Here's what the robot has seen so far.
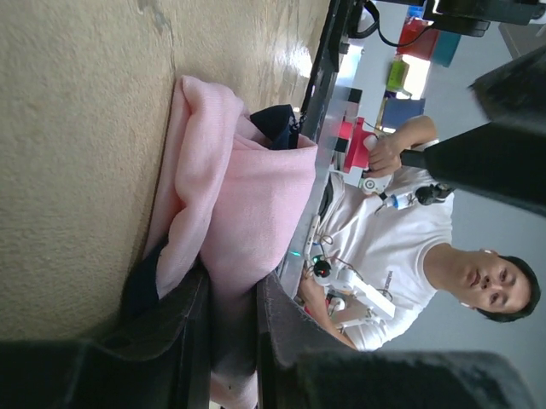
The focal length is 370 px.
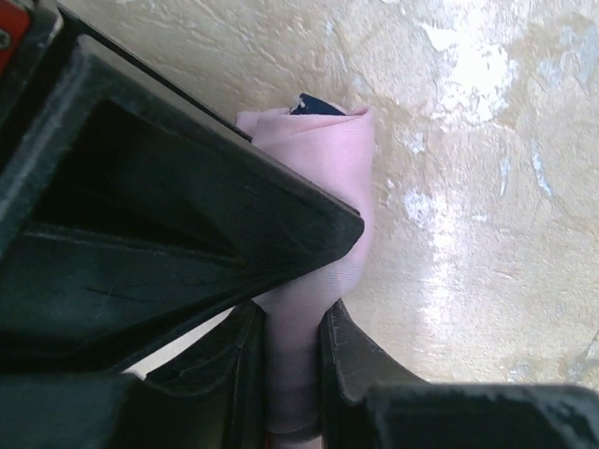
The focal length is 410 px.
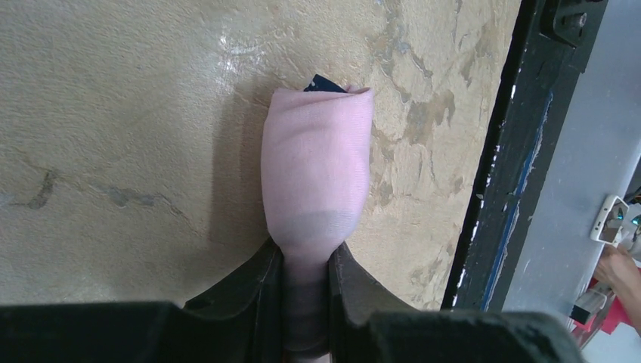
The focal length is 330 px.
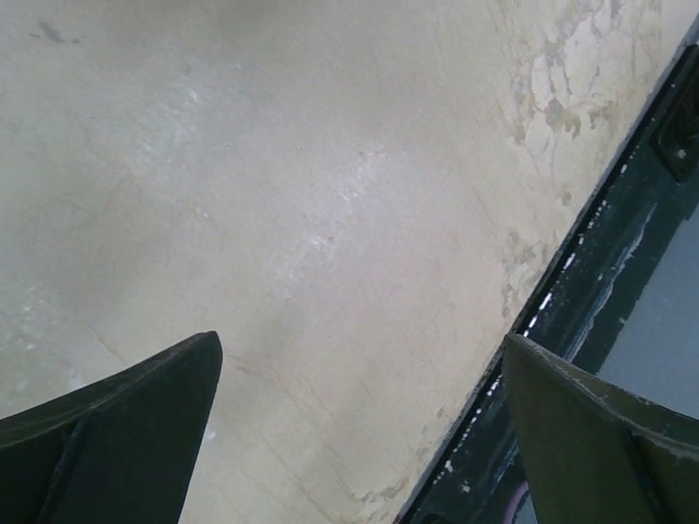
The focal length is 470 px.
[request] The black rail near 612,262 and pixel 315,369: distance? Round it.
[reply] approx 32 cm
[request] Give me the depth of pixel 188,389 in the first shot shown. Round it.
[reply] Looks like 7 cm.
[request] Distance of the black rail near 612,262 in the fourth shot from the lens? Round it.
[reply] The depth is 45 cm.
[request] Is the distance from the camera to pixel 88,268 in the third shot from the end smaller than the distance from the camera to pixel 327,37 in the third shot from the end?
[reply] yes
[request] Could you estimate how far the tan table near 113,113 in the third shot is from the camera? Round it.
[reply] About 10 cm.
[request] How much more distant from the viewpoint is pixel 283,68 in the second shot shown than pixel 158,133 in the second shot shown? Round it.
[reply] Roughly 6 cm farther from the camera.
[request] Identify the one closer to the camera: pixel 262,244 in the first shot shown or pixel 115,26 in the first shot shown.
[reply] Pixel 115,26 in the first shot shown is in front.
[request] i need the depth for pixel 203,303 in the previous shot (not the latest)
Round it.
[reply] About 7 cm.
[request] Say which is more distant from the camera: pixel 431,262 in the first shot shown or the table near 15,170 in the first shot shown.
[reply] Pixel 431,262 in the first shot shown is further.
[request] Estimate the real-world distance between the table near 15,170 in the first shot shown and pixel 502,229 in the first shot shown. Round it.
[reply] Just about 317 cm.
